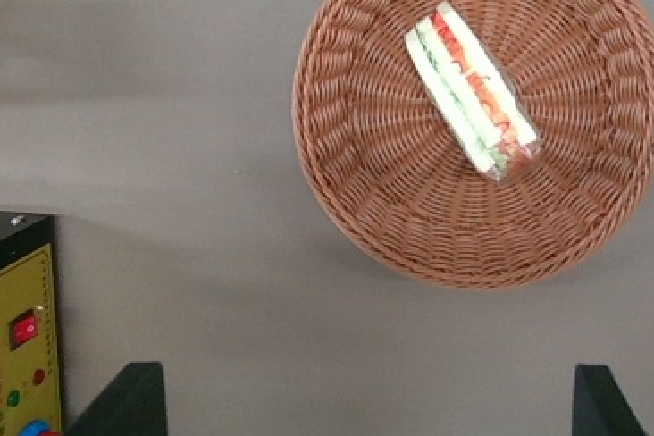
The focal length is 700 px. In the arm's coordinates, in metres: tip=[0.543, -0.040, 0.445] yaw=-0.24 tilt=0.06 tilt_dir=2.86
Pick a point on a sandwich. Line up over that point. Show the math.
Sandwich: at (472, 93)
Spot straight below the gripper: (441, 131)
Gap right in the picture ≈ 0.026 m
Gap up in the picture ≈ 0.038 m
Picture right, in the arm's axes = (cos(yaw), sin(yaw)) = (cos(-0.24), sin(-0.24)) = (0.971, -0.238)
Picture up, in the arm's axes = (-sin(yaw), cos(yaw)) = (0.238, 0.971)
Move = gap right * picture right + gap up * picture up = 0.026 * (0.971, -0.238) + 0.038 * (0.238, 0.971) = (0.034, 0.031) m
Target = tip + move = (0.543, -0.040) + (0.034, 0.031) = (0.577, -0.009) m
Distance to move = sqrt(0.034^2 + 0.031^2) = 0.046 m
Lined up to begin with (within 0.02 m)? 0.046 >= 0.02, so no
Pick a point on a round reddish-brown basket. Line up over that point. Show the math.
Round reddish-brown basket: at (368, 163)
Spot straight below the gripper: (441, 131)
Gap right in the picture ≈ -0.062 m
Gap up in the picture ≈ -0.028 m
Picture right, in the arm's axes = (cos(yaw), sin(yaw)) = (cos(-0.24), sin(-0.24)) = (0.971, -0.238)
Picture up, in the arm's axes = (-sin(yaw), cos(yaw)) = (0.238, 0.971)
Move = gap right * picture right + gap up * picture up = -0.062 * (0.971, -0.238) + (-0.028) * (0.238, 0.971) = (-0.067, -0.012) m
Target = tip + move = (0.543, -0.040) + (-0.067, -0.012) = (0.476, -0.052) m
Distance to move = sqrt((-0.067)^2 + (-0.012)^2) = 0.068 m
Lined up to begin with (within 0.02 m)? 0.068 >= 0.02, so no
